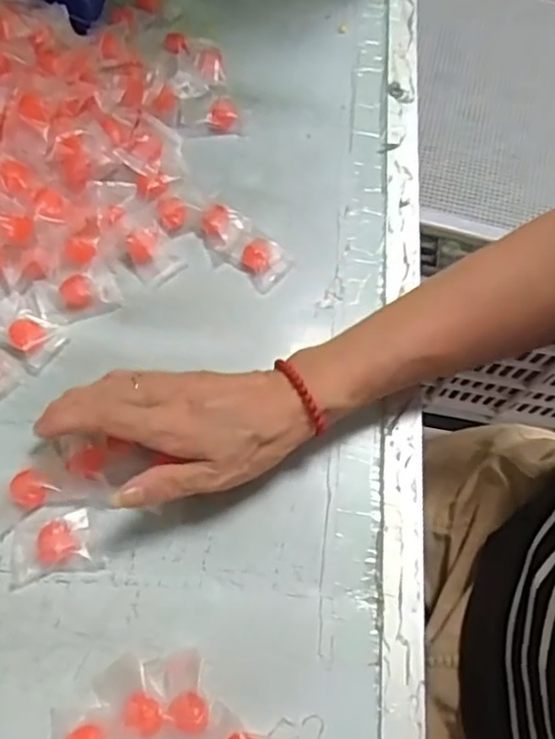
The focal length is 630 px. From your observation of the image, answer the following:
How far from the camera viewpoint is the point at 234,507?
377 millimetres

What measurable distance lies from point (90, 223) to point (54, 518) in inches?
7.76

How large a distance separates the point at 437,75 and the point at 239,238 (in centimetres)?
58.7

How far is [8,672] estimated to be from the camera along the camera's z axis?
335 millimetres

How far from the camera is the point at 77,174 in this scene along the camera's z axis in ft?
1.443

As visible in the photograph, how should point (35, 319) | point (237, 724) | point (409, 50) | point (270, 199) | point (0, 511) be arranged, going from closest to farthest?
point (237, 724), point (0, 511), point (35, 319), point (270, 199), point (409, 50)

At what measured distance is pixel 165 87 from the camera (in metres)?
0.469

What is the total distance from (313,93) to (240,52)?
0.225 feet

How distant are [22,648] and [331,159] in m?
0.400

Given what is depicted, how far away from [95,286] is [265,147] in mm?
181

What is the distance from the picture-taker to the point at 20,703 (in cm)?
33.0

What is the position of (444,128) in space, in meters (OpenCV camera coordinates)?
(0.213, -0.311, 0.824)

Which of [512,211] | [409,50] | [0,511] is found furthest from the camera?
[512,211]

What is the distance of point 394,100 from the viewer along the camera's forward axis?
1.701 ft

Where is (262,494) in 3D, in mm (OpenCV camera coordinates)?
(-10, 77, 380)

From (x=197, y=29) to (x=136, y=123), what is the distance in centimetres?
12.8

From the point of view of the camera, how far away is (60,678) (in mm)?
335

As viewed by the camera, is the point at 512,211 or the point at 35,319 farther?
the point at 512,211

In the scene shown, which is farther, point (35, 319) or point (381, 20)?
point (381, 20)

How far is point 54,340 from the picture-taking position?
406 millimetres

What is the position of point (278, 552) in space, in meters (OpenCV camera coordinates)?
(0.000, 0.109, 0.368)

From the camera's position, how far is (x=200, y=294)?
43.1 centimetres

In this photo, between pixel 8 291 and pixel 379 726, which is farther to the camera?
pixel 8 291
